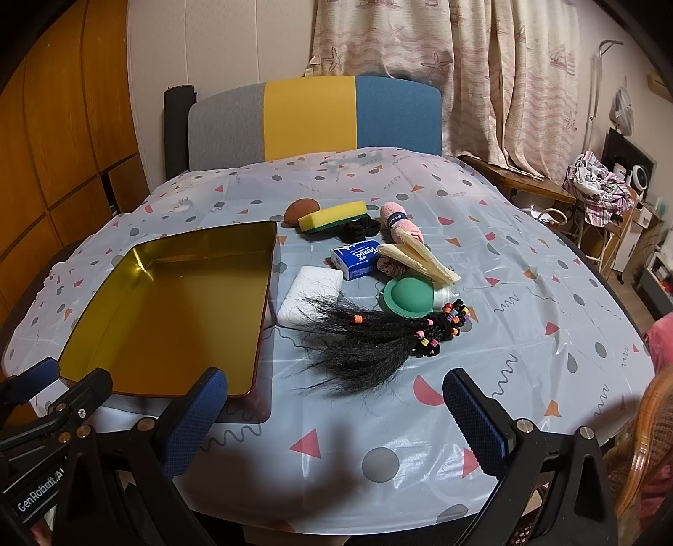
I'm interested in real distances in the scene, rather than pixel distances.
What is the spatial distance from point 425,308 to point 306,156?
89.4cm

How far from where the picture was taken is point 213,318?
11.59 inches

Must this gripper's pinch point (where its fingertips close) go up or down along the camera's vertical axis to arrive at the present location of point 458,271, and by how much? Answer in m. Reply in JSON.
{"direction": "up", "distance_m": 0.070}

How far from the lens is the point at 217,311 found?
0.994 ft

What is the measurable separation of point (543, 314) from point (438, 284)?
0.192 meters

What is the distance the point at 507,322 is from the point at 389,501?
26.4cm

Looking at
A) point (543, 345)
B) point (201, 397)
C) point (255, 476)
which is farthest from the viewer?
point (543, 345)

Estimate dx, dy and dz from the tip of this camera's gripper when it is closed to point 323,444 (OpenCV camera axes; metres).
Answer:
(-0.010, 0.090, 0.060)

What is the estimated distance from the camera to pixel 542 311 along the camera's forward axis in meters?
0.299

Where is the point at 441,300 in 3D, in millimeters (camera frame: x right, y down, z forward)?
(126, 8, 288)

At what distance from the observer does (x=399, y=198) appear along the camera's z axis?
574mm

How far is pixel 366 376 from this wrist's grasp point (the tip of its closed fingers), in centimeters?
9.3

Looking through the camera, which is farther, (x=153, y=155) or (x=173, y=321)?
(x=153, y=155)

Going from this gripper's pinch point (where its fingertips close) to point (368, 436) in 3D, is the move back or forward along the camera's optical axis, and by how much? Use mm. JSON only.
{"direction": "forward", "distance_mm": 66}

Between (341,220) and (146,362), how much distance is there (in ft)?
1.149

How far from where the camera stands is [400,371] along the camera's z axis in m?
0.245

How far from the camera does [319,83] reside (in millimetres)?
802

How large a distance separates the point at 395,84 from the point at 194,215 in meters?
0.952

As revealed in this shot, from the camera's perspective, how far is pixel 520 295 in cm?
32.9

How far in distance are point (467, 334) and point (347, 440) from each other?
18.7 centimetres

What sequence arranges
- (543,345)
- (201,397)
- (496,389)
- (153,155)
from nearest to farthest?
(201,397) → (496,389) → (543,345) → (153,155)

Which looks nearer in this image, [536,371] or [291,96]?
[536,371]

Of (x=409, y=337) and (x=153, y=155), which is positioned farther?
(x=153, y=155)

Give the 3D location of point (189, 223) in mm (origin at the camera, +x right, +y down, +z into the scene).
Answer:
(-326, -158, 503)

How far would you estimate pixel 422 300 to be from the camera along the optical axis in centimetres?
28.9

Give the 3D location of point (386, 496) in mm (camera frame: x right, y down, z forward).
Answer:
(41, 161, 156)

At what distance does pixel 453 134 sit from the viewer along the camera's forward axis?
40.30 inches
